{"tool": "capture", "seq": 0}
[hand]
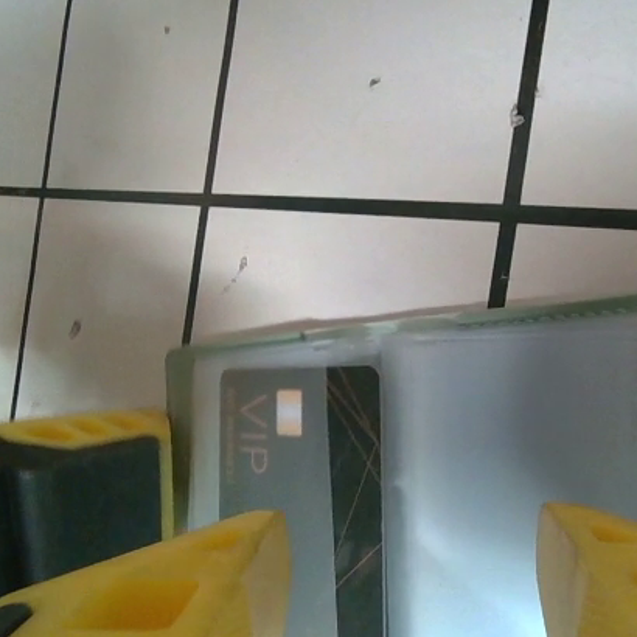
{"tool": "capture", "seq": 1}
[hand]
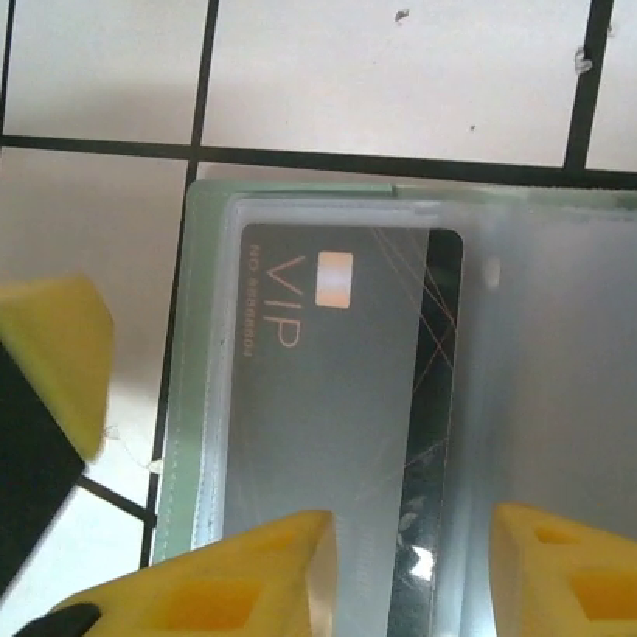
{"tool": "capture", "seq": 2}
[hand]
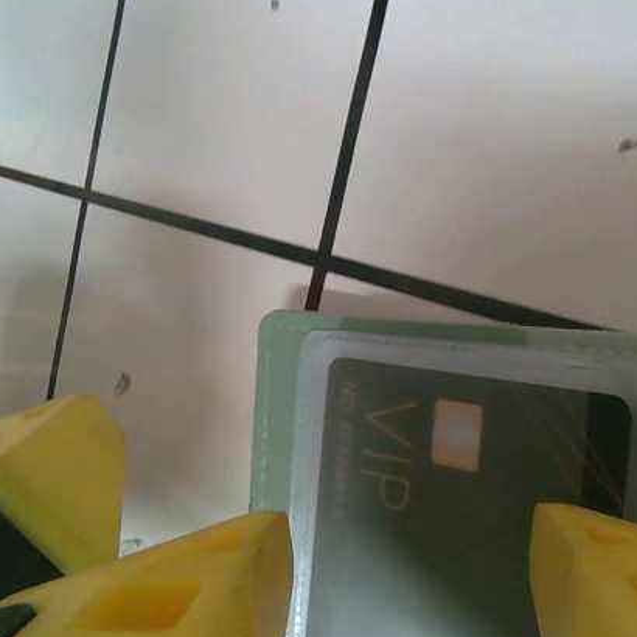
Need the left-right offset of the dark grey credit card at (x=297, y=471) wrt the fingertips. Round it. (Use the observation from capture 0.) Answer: It comes to 0.03 metres left.
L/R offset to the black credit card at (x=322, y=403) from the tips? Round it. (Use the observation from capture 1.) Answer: Best guess: 0.02 metres left.
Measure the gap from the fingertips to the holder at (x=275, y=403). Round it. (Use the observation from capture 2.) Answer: About 0.05 metres.
